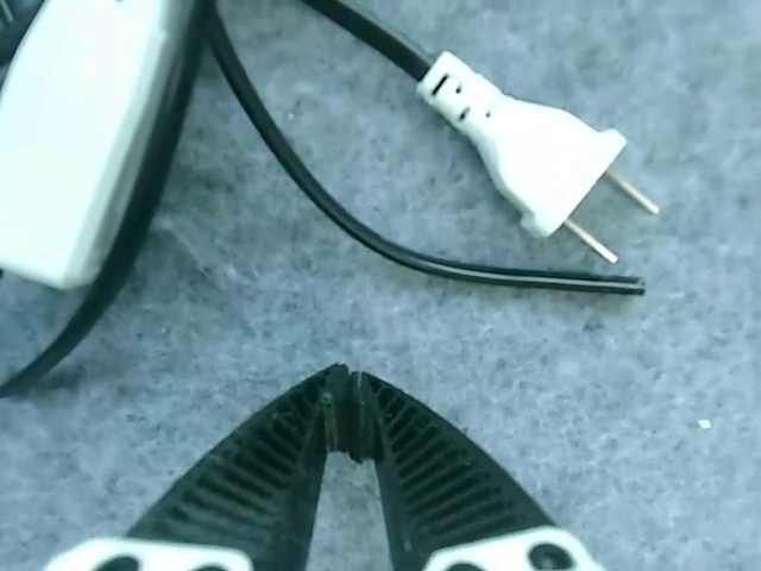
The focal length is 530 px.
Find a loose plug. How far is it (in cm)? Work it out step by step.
Pixel: (529, 149)
Endpoints: (513, 202), (557, 109)
Span in the image = √((557 − 513)² + (202 − 109)²) = 103 px
Physical span ≈ 2.2 cm
Distance from the camera = focal length × physical span ÷ span in the image = 530 × 2.2 ÷ 103 = 11.3 cm
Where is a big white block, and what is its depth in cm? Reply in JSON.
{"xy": [70, 131], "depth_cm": 9.5}
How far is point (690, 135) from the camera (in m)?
0.124
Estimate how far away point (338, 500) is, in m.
0.136
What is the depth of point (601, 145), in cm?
11.4
